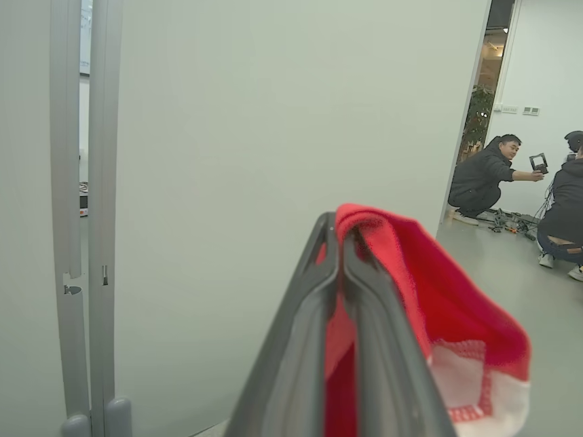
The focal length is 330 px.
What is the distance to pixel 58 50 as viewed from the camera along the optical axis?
44.6 centimetres

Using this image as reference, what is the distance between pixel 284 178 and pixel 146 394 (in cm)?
50.9

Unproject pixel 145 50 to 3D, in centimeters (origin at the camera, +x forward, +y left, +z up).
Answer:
(50.3, 21.7, 25.1)

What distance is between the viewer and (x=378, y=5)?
0.706 metres

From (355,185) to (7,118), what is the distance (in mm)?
670

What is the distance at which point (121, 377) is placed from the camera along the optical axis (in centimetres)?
64.3

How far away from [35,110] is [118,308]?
0.334m

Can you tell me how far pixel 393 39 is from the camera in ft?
2.506

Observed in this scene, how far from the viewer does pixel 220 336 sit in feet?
2.447

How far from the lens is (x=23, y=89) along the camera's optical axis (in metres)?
0.442

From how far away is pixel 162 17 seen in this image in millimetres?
498

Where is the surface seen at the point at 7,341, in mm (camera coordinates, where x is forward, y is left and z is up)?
(513, 409, -178)

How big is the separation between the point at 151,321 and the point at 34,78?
1.411 feet

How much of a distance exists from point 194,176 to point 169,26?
0.241m

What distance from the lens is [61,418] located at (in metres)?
0.593

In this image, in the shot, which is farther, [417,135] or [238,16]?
[417,135]

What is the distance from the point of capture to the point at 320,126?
0.733 metres

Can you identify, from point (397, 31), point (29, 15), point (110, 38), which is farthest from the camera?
point (397, 31)

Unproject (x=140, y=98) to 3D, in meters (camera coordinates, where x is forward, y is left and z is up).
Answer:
(0.522, 0.229, 0.185)

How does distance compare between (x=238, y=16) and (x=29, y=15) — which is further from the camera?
(x=238, y=16)

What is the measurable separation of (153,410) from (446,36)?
1174 mm

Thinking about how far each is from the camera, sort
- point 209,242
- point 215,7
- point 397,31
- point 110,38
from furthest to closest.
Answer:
point 397,31 → point 209,242 → point 215,7 → point 110,38
